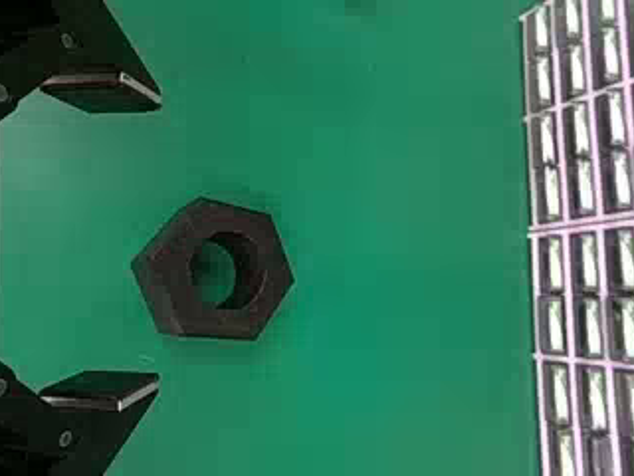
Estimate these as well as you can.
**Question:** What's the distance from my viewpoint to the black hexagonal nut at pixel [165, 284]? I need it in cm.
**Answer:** 25.7 cm

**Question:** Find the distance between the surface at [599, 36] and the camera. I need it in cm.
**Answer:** 51.1 cm

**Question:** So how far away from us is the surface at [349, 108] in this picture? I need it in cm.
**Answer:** 41.1 cm

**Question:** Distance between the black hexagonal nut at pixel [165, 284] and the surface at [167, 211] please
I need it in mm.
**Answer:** 72 mm

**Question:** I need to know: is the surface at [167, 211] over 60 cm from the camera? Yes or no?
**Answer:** no

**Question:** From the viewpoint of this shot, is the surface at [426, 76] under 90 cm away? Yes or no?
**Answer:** yes

